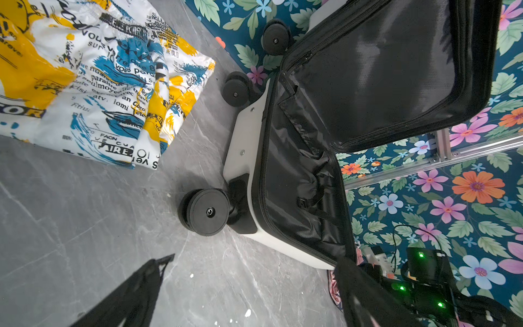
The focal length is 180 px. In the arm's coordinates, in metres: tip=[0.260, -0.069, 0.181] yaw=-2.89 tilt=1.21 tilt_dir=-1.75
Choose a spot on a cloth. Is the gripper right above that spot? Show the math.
Cloth: at (104, 78)
Going straight down, the gripper lands at: (128, 279)
Offset right in the image ≈ -0.095 m
Offset up in the image ≈ 0.190 m
Image right, in the arm's axes = (cos(yaw), sin(yaw)) = (cos(-2.89), sin(-2.89)) = (-0.969, -0.249)
Image up, in the arm's axes = (-sin(yaw), cos(yaw)) = (0.249, -0.969)
Move = offset right · image right + offset up · image up = -0.095 · (-0.969, -0.249) + 0.190 · (0.249, -0.969) = (0.139, -0.160) m
New position = tip + move = (0.260, -0.069) + (0.139, -0.160) = (0.399, -0.229) m
Distance to move = √(0.139² + (-0.160)²) = 0.212 m
Lined up (within 0.02 m)? 0.212 ≥ 0.02, so no
